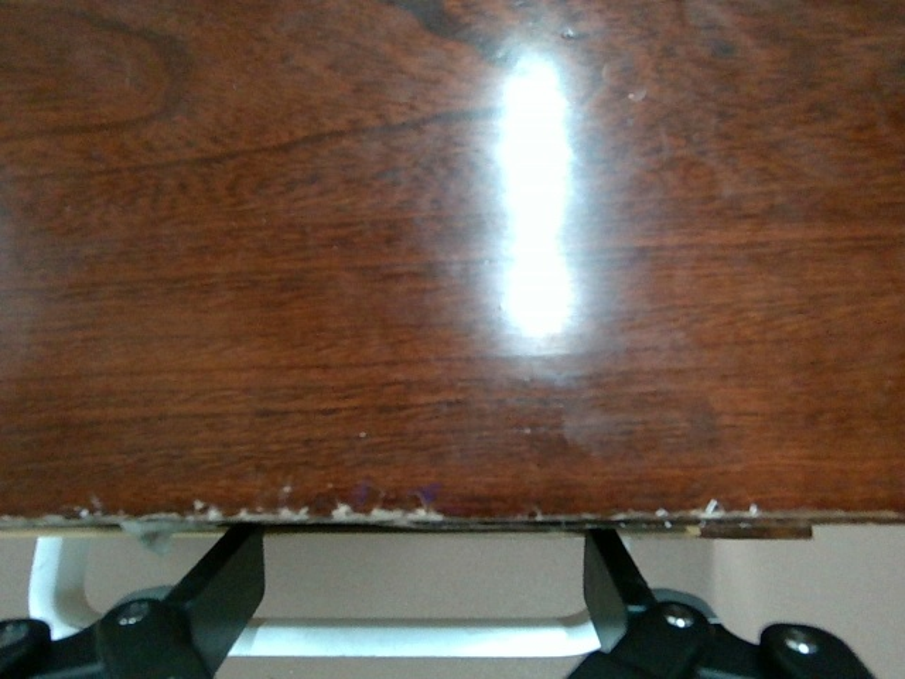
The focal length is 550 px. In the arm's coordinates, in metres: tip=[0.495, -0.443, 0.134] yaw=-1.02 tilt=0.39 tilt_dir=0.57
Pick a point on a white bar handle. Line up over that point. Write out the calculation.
White bar handle: at (410, 637)
Going straight down, the gripper lands at: (442, 537)
Error right in the image ≈ -0.003 m
Error up in the image ≈ -0.023 m
Image right, in the arm's axes = (cos(yaw), sin(yaw)) = (cos(-1.02), sin(-1.02)) = (0.523, -0.852)
Image up, in the arm's axes = (-sin(yaw), cos(yaw)) = (0.852, 0.523)
Move = error right × image right + error up × image up = -0.003 × (0.523, -0.852) + (-0.023) × (0.852, 0.523) = (-0.021, -0.009) m
New position = tip + move = (0.495, -0.443) + (-0.021, -0.009) = (0.474, -0.452) m
Length of the move = √((-0.021)² + (-0.009)²) = 0.023 m
Already lined up (within 0.02 m)? 0.023 ≥ 0.02, so no
